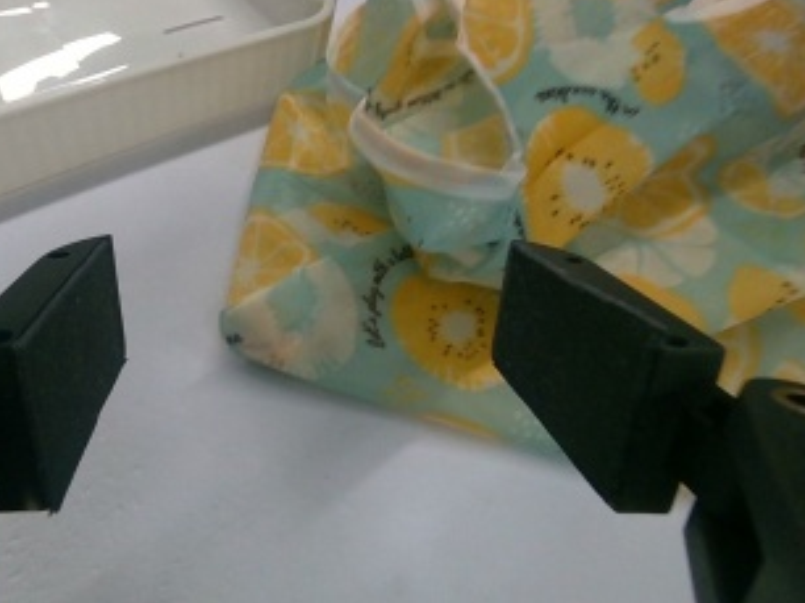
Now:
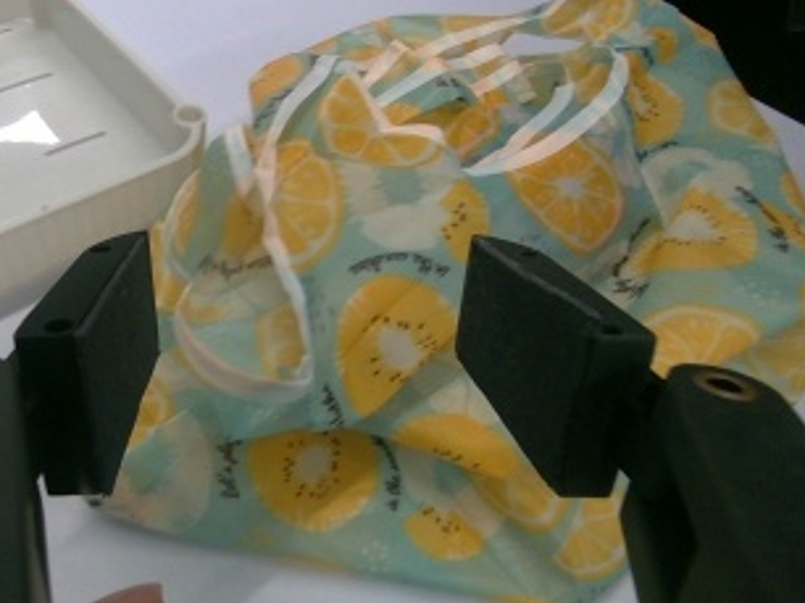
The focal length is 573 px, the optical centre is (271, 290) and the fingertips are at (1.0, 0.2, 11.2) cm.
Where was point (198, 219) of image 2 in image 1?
[359, 54]
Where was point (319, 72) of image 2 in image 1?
out of view
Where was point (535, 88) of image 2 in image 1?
out of view
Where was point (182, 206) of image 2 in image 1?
[342, 40]
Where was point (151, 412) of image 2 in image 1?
[292, 255]
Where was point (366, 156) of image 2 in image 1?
out of view
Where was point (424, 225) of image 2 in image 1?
[613, 62]
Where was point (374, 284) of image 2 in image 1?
[562, 113]
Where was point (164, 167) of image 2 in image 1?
[294, 32]
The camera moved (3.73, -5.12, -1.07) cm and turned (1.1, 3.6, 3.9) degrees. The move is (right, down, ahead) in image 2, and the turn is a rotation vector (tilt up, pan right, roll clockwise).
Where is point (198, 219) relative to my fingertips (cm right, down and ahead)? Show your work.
Match in image 1: (359, 54)
Lens distortion: small
Corrected for the turn = (359, 54) rotated by (-1.1, -3.6, -3.9) degrees = (306, 64)
Parallax in y = 64 - 219 = -155 px
Pixels from centre = 64 - 290 = -226 px
Depth = (focal length · move down - pixels from centre · move ahead) / parallax = (573 · (-5.12) - (-226) · (-1.07)) / (-155) = (-2933.76 - 241.82) / (-155) = -3175.58 / (-155) = 20.5 cm
Right of the camera = (x - centre x) · depth / focal length = (198 - 271) · 20.5 / 573 = -2.6 cm
Down from the camera = (y - centre y) · depth / focal length = (219 - 290) · 20.5 / 573 = -2.5 cm
Offset = (right, down, depth) - fingertips = (-2.6, -2.5, 20.5) - (1.0, 0.2, 11.2) = (-3.6, -2.7, 9.3) cm
If I closed now, would that point be between the fingertips? no
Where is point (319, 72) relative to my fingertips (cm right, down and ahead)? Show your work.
Match in image 1: out of view, so can't triangulate
Depth ≈ 21.2 cm
Right of the camera = (x - centre x) · depth / focal length = (319 - 271) · 21.2 / 573 = 1.8 cm
Down from the camera = (y - centre y) · depth / focal length = (72 - 290) · 21.2 / 573 = -8.1 cm
Offset = (right, down, depth) - fingertips = (1.8, -8.1, 21.2) - (1.0, 0.2, 11.2) = (0.8, -8.3, 10.0) cm
If I closed now, would that point be between the fingertips? no
